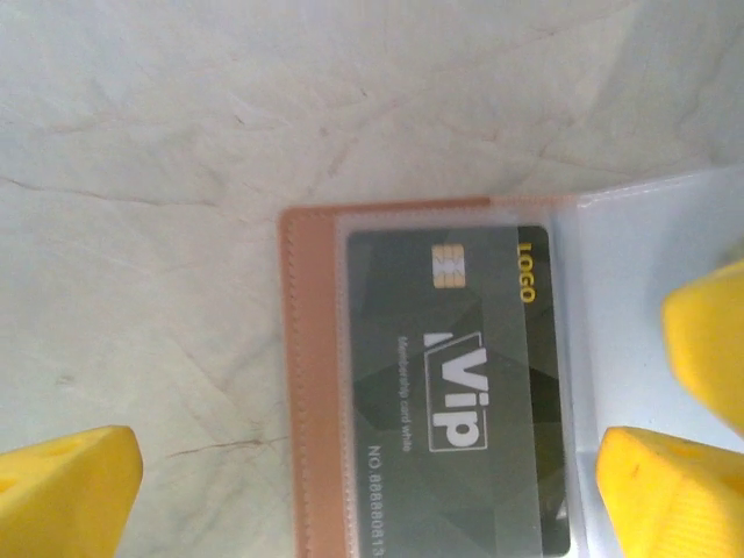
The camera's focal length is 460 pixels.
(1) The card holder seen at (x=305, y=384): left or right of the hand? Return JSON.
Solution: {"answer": "left"}
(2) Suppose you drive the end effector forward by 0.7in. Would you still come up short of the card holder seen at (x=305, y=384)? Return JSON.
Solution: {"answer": true}
